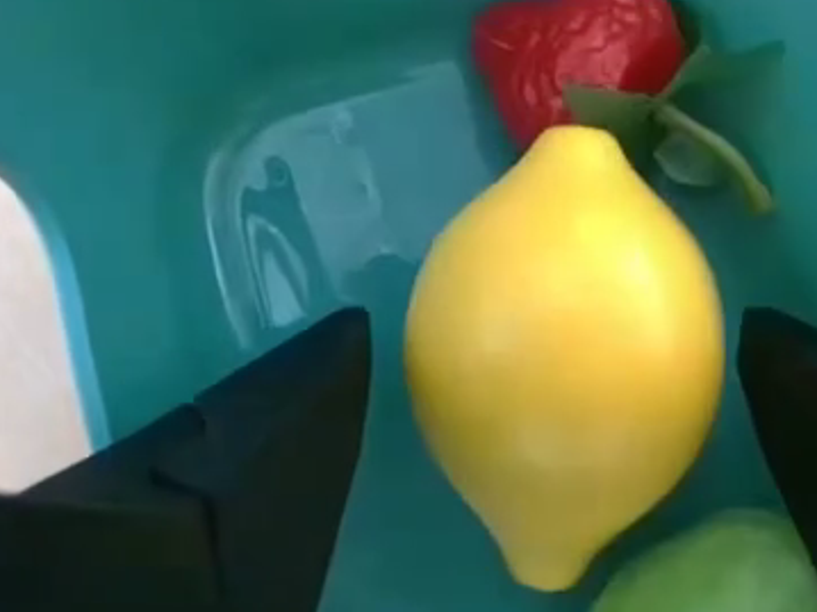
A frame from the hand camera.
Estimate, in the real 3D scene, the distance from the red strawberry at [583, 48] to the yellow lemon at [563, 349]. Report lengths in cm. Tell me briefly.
Between the red strawberry at [583, 48] and the yellow lemon at [563, 349], the distance is 4.6cm.

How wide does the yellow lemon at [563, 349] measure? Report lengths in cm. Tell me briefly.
The width across the yellow lemon at [563, 349] works out to 4.3cm.

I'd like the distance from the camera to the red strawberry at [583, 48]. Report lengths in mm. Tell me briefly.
From the viewpoint of this photo, the red strawberry at [583, 48] is 108mm away.

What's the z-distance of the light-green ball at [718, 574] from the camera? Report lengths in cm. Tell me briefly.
In camera coordinates, the light-green ball at [718, 574] has a depth of 9.1cm.

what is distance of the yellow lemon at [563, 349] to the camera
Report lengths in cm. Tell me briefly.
The camera sees the yellow lemon at [563, 349] at a depth of 8.5cm.

